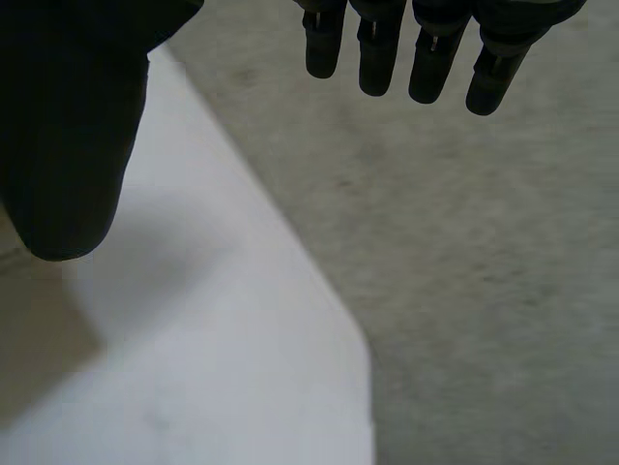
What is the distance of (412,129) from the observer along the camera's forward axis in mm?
512

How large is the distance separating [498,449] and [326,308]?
0.430 m

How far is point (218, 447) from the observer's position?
236 mm

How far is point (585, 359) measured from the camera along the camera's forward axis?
1.900 ft

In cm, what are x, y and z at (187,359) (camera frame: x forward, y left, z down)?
(25.1, 7.9, 8.6)

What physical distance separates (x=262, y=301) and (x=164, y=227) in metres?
0.127

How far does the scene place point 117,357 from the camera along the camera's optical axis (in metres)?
0.208

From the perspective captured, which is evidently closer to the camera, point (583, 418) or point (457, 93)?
point (457, 93)

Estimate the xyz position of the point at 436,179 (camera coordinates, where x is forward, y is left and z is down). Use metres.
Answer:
(0.528, -0.181, -0.069)

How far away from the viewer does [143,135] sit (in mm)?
350

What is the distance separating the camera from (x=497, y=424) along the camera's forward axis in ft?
2.103

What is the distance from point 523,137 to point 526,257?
171mm

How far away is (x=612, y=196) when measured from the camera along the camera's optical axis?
1.642ft

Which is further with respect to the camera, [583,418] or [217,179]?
[583,418]

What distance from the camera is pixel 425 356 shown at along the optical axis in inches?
24.40

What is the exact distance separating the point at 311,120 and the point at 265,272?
0.755 feet

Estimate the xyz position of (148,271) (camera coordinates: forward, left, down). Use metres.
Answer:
(0.263, 0.109, 0.029)

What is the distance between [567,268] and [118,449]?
23.14 inches

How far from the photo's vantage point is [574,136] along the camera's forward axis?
0.485 meters

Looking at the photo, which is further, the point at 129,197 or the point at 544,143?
the point at 544,143

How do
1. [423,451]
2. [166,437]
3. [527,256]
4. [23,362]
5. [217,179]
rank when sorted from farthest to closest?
[423,451] → [527,256] → [217,179] → [166,437] → [23,362]

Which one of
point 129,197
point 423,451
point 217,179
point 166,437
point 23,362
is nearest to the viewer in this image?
point 23,362

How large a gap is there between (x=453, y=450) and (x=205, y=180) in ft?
2.090
